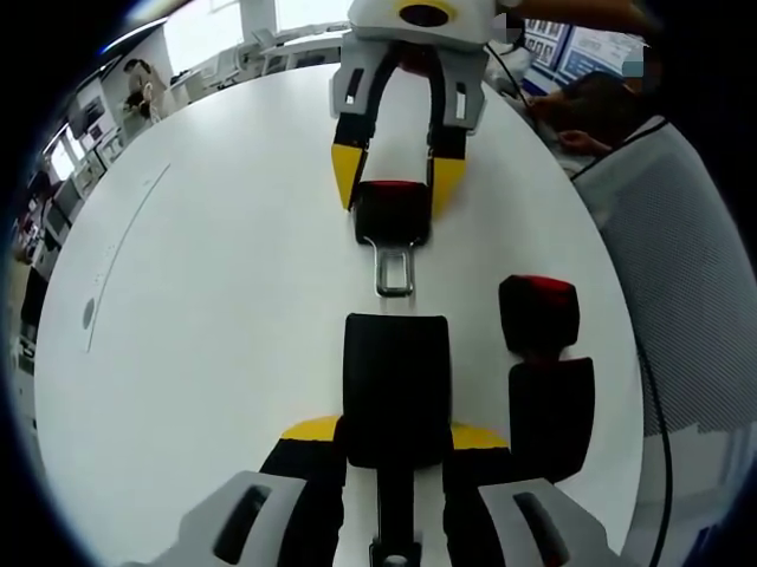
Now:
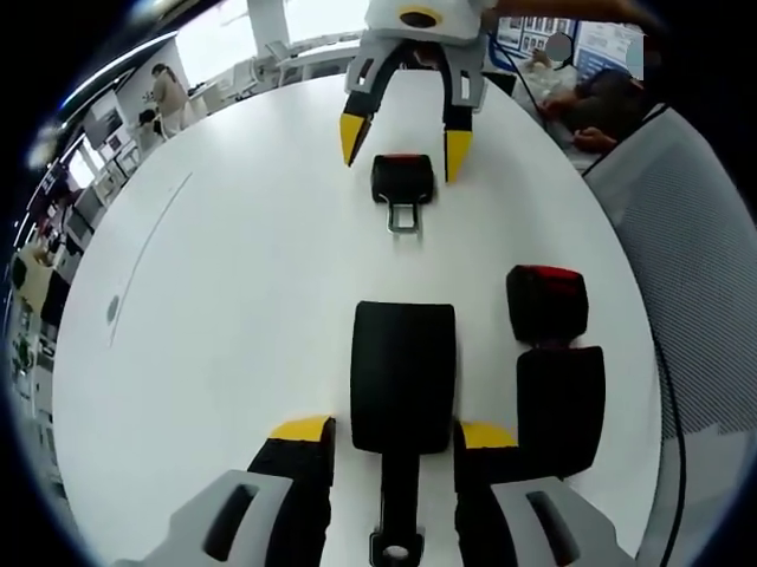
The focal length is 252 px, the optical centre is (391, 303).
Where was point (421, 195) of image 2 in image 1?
moved
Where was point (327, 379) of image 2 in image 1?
[315, 393]
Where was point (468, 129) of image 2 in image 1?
moved
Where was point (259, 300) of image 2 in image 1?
[240, 307]
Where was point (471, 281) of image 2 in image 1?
[462, 290]
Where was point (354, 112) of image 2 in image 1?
moved
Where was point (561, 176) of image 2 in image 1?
[550, 181]
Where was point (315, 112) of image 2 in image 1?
[299, 106]
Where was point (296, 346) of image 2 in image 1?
[281, 358]
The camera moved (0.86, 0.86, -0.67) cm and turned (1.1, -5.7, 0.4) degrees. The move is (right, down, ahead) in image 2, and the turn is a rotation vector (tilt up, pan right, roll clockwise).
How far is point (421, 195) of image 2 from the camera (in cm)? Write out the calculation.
Same point in image 1: it moved, so can't triangulate
Depth by eye ≈ 18.3 cm
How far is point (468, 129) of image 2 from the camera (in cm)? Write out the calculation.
Same point in image 1: it moved, so can't triangulate
Depth by eye ≈ 16.2 cm
